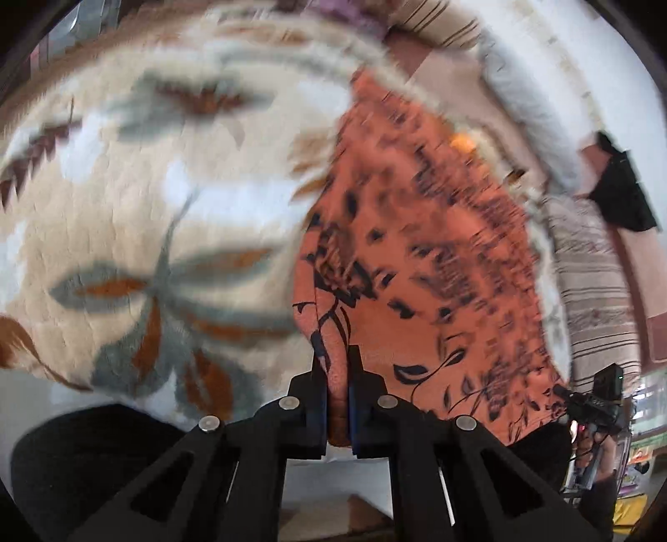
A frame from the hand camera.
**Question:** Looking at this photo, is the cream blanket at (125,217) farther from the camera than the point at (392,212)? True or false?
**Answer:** false

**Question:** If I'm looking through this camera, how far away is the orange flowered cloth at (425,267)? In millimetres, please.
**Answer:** 215 millimetres

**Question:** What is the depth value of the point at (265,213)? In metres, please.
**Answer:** 0.161 metres

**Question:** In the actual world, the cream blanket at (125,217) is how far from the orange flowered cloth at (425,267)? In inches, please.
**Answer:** 9.2 inches

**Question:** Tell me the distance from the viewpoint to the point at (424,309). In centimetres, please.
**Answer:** 19.7 centimetres

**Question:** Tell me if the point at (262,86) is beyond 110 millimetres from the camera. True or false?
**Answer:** true

